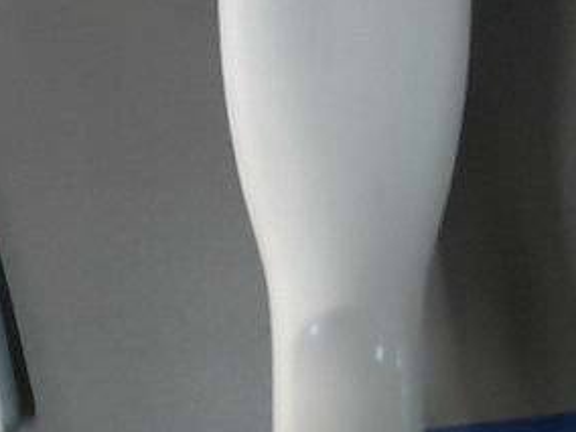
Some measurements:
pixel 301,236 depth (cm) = 14.9
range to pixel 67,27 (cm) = 21.4
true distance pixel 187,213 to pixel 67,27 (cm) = 4.9
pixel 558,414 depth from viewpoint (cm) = 19.2
